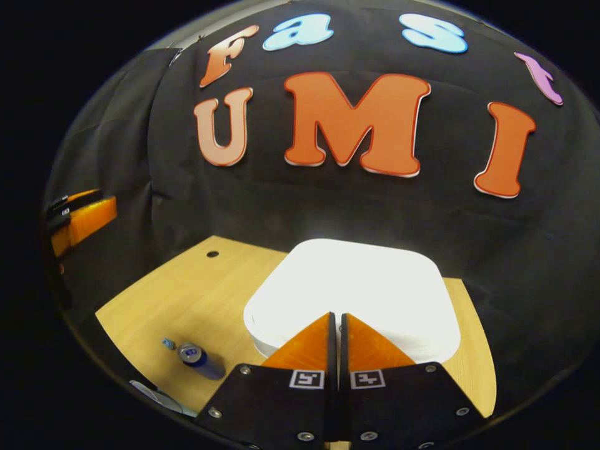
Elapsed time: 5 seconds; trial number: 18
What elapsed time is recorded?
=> The recorded elapsed time is 5 seconds.
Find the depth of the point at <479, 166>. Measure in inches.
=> 11.8
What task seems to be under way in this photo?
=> A gripper appears to be positioned over a table holding a white object and a can, although no specific manipulation is evident.
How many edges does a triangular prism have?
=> A triangular prism has nine edges.
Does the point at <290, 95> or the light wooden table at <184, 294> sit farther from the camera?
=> light wooden table at <184, 294>
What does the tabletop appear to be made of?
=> The tabletop appears to be made of light-coloured wood or a wood-effect material.
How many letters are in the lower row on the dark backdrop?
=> Three letters
